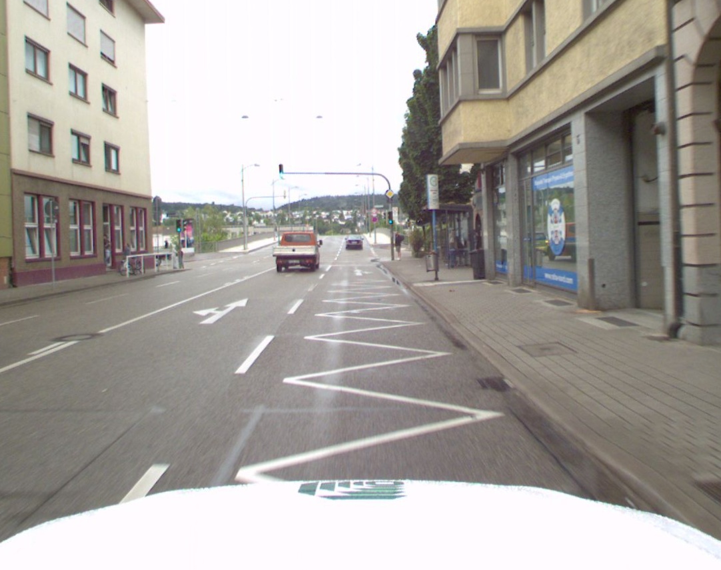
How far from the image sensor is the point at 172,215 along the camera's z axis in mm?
40984

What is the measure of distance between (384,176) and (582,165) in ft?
98.8

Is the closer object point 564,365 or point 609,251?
point 564,365

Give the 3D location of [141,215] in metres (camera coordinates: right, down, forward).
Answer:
(-13.67, -4.36, 39.56)

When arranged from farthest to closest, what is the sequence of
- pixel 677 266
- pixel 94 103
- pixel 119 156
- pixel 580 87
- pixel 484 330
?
pixel 119 156
pixel 94 103
pixel 580 87
pixel 484 330
pixel 677 266

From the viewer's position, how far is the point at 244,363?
26.5ft

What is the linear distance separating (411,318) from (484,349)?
3.74 meters

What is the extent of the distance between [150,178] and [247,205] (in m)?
26.4

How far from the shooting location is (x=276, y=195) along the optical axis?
66834 millimetres

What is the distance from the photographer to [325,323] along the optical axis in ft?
38.8

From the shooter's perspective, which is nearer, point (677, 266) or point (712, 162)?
point (712, 162)

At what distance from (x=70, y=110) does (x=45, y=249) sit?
9422mm

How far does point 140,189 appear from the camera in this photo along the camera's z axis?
38564 millimetres

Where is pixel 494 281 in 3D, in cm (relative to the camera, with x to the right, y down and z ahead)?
(378, -15, 1855)

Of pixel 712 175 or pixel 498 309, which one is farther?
pixel 498 309

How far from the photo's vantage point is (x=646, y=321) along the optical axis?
9.76m

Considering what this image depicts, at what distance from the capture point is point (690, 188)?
25.7 feet

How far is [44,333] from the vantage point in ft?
36.6

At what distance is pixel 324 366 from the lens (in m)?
7.89

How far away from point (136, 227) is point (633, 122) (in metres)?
32.5

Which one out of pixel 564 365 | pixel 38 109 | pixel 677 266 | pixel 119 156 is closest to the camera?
pixel 564 365

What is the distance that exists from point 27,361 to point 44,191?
20.6 meters

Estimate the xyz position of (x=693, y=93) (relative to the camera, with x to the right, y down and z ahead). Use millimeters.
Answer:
(3974, -2278, 7709)
